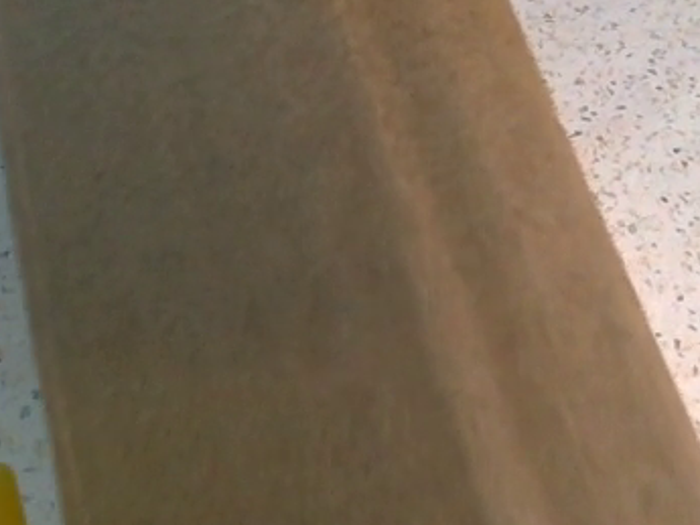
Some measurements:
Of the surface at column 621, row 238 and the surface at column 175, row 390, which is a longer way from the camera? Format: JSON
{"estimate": "surface at column 621, row 238"}
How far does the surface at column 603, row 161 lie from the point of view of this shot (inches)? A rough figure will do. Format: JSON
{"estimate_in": 11}
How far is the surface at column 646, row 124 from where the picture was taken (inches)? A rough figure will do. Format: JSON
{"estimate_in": 11}
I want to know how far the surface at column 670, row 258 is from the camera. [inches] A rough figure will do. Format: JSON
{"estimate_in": 10}
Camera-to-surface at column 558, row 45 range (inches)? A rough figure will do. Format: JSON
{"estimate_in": 11}
